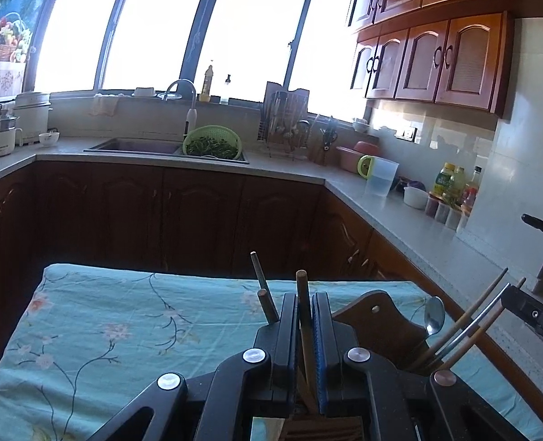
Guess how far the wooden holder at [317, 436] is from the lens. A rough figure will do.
about 19 centimeters
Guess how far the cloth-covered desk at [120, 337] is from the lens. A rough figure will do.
about 34 centimeters
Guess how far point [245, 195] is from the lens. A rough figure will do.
about 129 centimeters
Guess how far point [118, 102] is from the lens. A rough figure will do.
about 151 centimeters
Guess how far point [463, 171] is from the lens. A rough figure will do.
about 101 centimeters
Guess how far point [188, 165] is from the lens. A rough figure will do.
about 119 centimeters
